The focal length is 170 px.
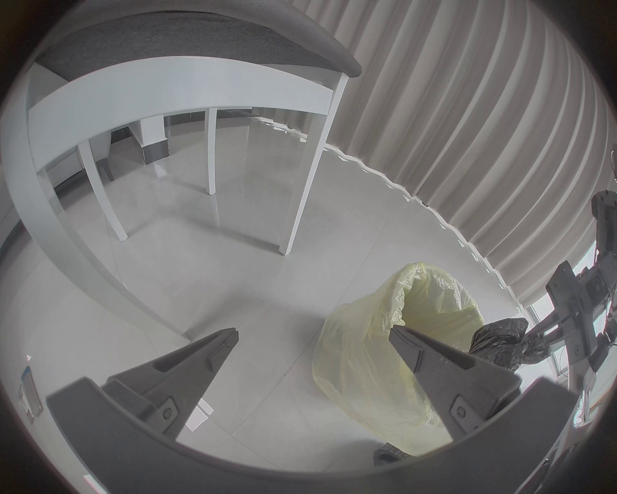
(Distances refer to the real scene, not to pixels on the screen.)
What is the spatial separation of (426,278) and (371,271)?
30.2 centimetres

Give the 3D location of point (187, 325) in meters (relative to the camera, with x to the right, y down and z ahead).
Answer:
(-0.254, 0.159, 0.279)

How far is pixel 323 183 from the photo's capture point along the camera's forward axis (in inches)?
32.97

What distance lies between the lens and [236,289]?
1.196ft

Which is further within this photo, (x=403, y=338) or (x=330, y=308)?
(x=330, y=308)

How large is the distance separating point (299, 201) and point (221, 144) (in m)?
0.92

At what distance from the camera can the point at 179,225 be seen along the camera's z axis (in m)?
0.42

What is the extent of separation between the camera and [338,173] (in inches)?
39.24

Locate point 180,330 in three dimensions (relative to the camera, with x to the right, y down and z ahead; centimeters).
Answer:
(-25.7, 16.3, 25.8)

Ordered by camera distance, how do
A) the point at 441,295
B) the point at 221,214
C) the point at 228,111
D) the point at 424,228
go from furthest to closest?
the point at 228,111 > the point at 424,228 > the point at 221,214 > the point at 441,295

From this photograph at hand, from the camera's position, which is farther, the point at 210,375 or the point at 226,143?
the point at 226,143

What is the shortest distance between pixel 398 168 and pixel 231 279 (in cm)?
130.5

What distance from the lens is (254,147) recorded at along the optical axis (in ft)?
3.07

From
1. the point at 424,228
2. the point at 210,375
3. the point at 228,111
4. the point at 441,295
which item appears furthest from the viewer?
the point at 228,111

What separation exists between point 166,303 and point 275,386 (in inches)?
11.44

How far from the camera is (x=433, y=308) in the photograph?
241mm

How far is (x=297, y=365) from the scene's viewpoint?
0.30m

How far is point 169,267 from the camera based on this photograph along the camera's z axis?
33.8cm

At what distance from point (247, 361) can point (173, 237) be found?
38.4 cm

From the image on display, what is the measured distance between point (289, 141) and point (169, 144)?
0.86 meters

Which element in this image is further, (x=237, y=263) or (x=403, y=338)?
(x=237, y=263)

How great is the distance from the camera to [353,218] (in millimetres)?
699

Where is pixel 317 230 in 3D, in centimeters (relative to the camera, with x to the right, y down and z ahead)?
(2.9, -6.5, 58.0)
